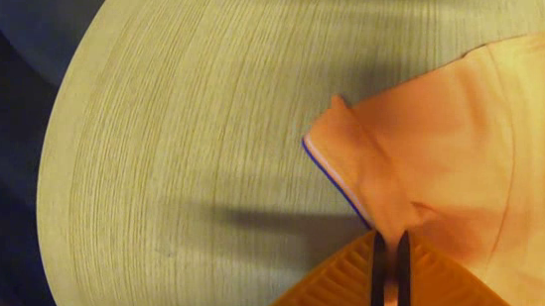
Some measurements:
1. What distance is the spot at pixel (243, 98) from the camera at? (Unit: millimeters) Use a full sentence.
In this image, the depth of the spot at pixel (243, 98) is roughly 187 millimeters.
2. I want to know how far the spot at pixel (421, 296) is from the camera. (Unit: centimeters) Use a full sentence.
From the lens, the spot at pixel (421, 296) is about 8.8 centimeters away.
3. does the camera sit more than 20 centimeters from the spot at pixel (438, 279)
No.
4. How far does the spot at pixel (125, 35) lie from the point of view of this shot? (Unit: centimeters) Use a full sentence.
The estimated depth of the spot at pixel (125, 35) from the camera is 23.7 centimeters.
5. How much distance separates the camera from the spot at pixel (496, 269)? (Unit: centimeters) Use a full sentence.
The z-distance from the camera to the spot at pixel (496, 269) is 12.4 centimeters.
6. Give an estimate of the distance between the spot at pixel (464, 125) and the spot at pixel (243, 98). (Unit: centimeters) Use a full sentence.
The spot at pixel (464, 125) and the spot at pixel (243, 98) are 12.7 centimeters apart.
